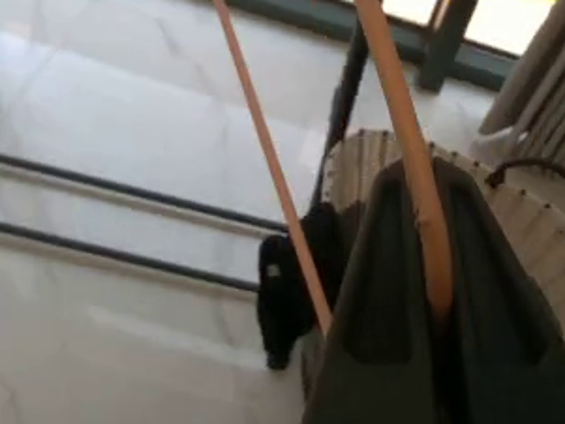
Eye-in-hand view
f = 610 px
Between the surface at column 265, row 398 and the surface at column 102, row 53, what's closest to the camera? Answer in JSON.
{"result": "surface at column 265, row 398"}
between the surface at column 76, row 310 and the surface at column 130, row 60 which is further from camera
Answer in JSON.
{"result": "surface at column 130, row 60"}
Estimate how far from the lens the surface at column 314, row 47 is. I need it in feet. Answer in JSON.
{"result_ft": 4}
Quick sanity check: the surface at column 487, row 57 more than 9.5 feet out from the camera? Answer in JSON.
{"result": false}
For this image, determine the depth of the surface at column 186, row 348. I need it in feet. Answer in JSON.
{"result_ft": 4}
